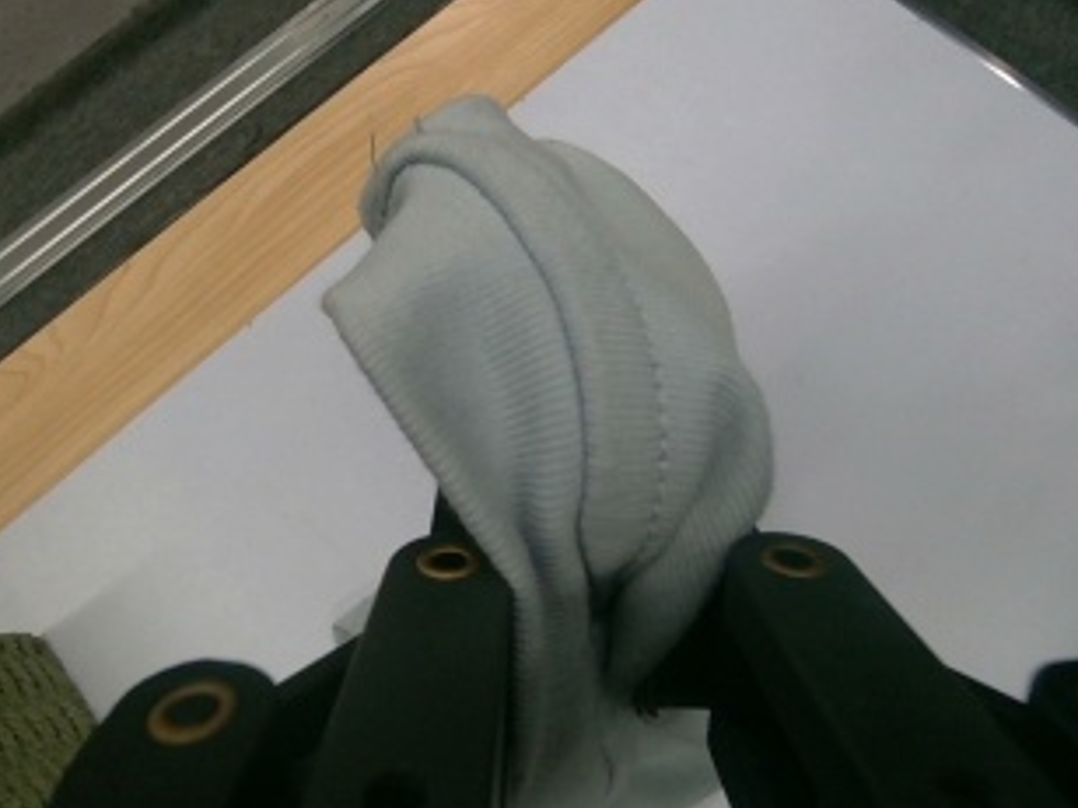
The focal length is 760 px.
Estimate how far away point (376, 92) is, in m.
0.472
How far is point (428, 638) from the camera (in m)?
0.065
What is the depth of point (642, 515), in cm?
8.0
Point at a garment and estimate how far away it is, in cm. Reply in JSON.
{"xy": [526, 309], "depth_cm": 8.0}
